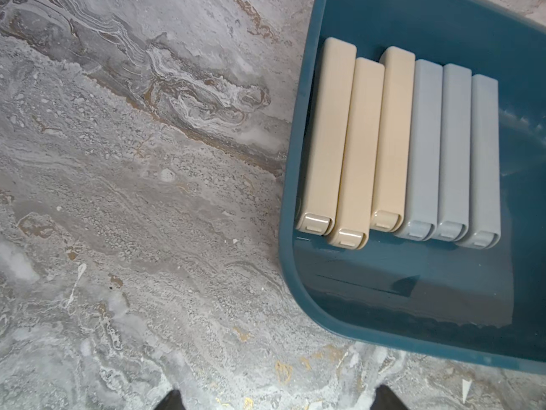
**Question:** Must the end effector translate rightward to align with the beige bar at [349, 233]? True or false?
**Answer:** true

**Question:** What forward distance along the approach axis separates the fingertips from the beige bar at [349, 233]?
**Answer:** about 12.1 cm

